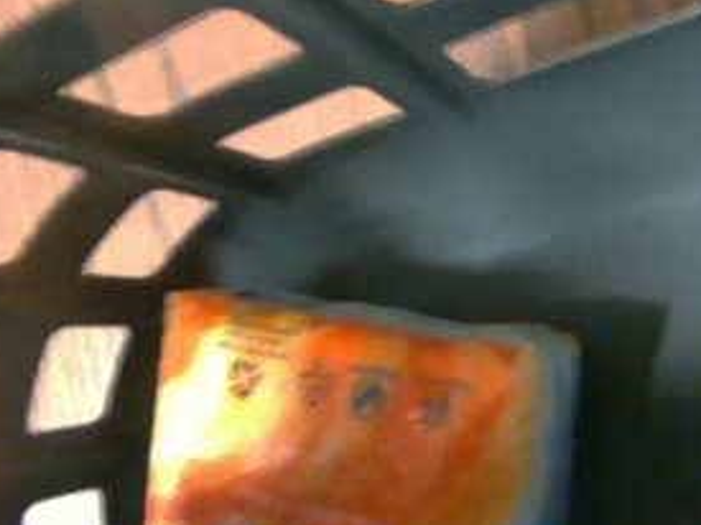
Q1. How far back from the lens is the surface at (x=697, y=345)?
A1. Around 10.1 cm

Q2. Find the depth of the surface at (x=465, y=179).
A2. Around 10.9 cm

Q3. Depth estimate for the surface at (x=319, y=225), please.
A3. Around 12.0 cm

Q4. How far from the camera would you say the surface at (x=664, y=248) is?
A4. Around 10.2 cm

